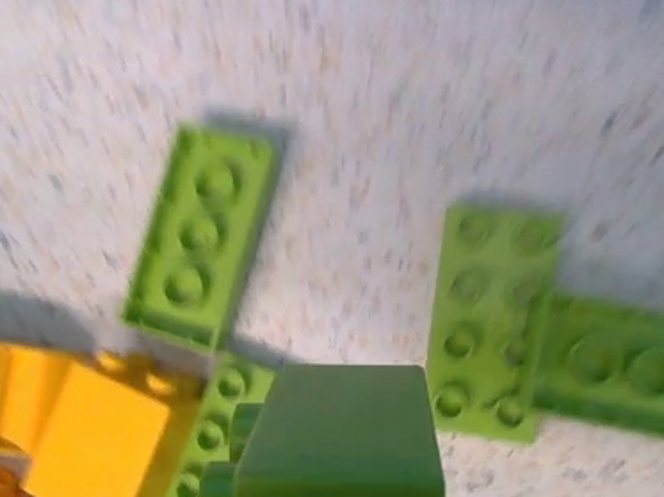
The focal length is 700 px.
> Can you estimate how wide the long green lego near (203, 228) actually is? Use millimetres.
roughly 33 millimetres
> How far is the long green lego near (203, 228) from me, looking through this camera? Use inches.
roughly 8.3 inches
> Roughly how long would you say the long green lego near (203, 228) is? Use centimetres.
roughly 6.4 centimetres
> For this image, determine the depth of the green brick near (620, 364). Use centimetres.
roughly 17.7 centimetres
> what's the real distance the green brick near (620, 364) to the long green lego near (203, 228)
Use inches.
roughly 4.8 inches
